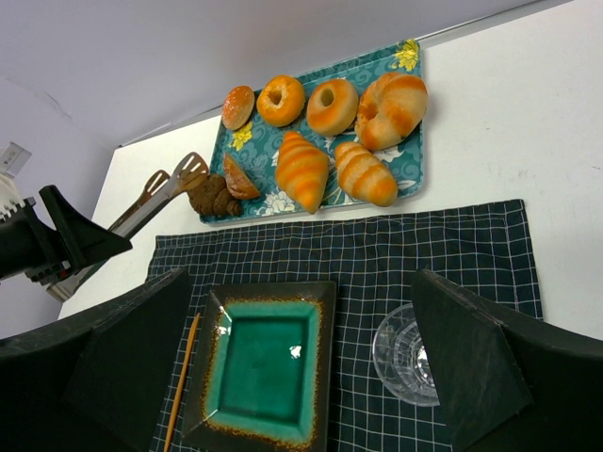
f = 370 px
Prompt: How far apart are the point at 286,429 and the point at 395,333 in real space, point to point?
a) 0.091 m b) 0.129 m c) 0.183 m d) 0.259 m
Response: c) 0.183 m

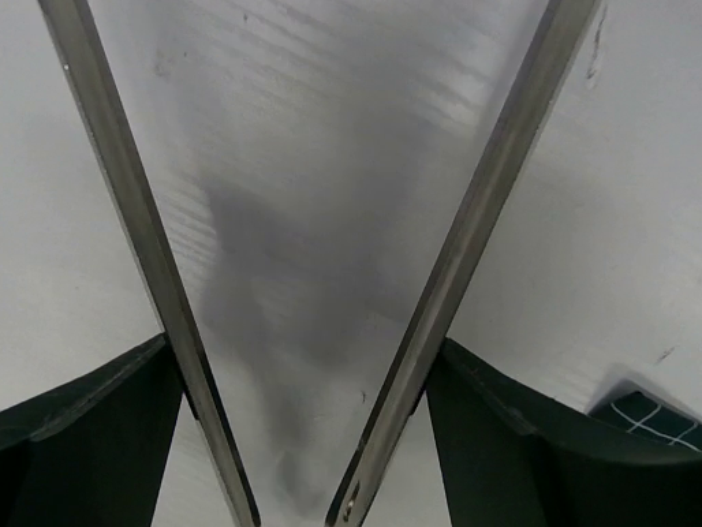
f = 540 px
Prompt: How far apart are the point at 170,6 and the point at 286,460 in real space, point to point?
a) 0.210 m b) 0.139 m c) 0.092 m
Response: b) 0.139 m

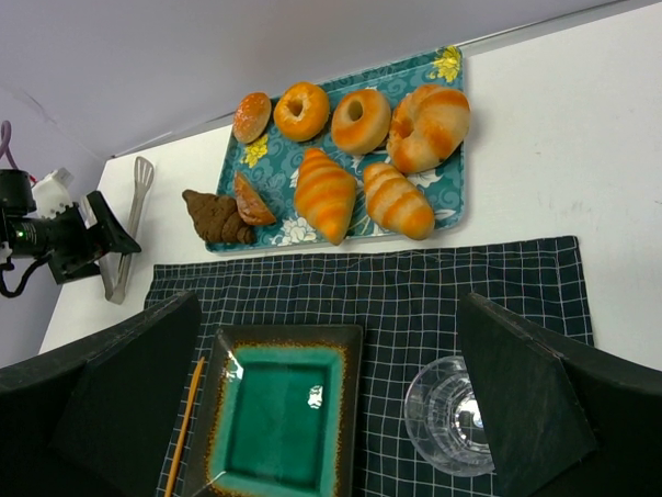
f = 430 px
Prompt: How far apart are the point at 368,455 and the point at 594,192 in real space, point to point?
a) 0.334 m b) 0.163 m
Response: a) 0.334 m

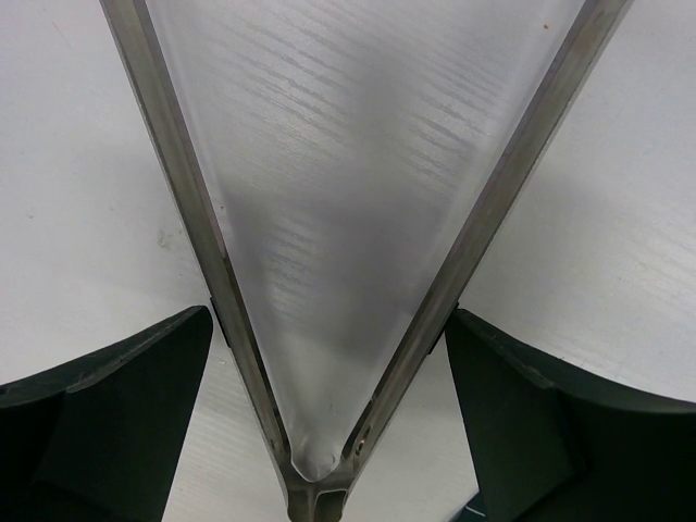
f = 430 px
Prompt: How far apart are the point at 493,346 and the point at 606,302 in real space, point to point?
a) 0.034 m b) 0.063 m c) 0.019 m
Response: b) 0.063 m

